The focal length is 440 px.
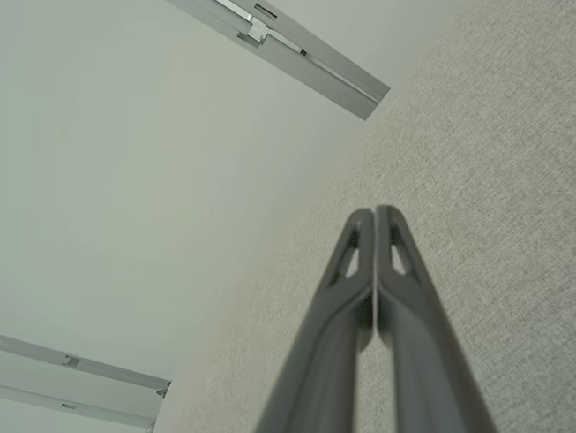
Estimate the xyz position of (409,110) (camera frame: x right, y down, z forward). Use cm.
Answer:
(9.8, -8.6, 33.8)

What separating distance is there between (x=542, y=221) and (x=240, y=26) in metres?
0.60

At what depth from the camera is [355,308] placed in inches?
3.00

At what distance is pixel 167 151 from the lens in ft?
2.69

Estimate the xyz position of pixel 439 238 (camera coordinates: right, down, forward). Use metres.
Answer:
(0.084, 0.012, 0.234)

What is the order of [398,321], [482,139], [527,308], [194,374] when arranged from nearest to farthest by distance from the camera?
[398,321] → [527,308] → [482,139] → [194,374]

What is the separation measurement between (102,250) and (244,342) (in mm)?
647

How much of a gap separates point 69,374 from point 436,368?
1.41m

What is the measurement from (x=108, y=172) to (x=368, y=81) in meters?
0.50

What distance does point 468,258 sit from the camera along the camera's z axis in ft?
0.68

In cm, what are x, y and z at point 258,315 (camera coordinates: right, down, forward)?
(-2.7, 9.6, 44.2)

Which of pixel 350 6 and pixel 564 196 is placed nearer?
pixel 564 196

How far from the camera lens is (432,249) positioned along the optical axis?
0.775ft

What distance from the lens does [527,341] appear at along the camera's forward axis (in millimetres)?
165

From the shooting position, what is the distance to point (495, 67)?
0.25 meters

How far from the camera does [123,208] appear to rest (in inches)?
35.92

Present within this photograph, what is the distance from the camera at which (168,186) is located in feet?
2.85

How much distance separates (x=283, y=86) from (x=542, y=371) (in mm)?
638

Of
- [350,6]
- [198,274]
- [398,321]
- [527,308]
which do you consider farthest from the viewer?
[198,274]

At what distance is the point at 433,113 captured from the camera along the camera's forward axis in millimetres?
296

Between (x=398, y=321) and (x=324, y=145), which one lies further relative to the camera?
(x=324, y=145)

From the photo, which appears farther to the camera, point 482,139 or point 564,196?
point 482,139

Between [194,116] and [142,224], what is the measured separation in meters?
0.28
